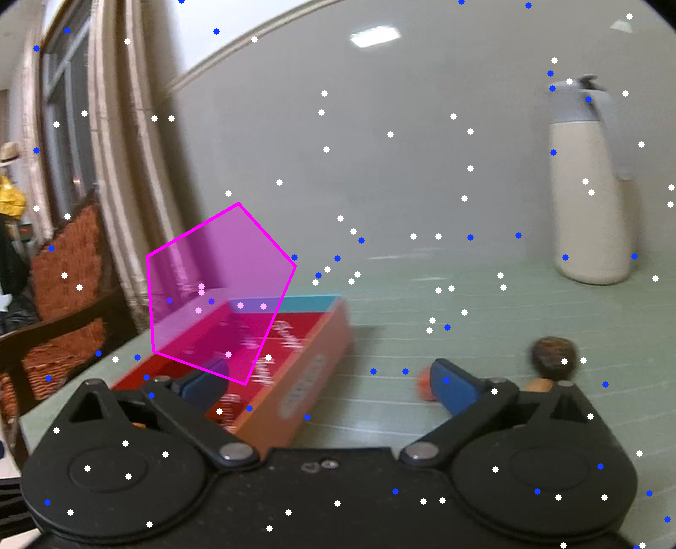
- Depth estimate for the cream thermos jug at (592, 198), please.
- about 10.7 inches
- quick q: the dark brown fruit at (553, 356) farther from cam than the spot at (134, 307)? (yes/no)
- no
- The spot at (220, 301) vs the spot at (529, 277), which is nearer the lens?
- the spot at (529, 277)
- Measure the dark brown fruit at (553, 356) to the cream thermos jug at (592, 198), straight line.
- about 8.9 inches
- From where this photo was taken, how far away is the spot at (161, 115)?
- about 26.8 inches
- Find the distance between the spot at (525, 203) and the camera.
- about 16.8 inches
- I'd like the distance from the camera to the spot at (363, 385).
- about 11.1 inches
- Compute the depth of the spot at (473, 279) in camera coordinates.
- about 17.3 inches
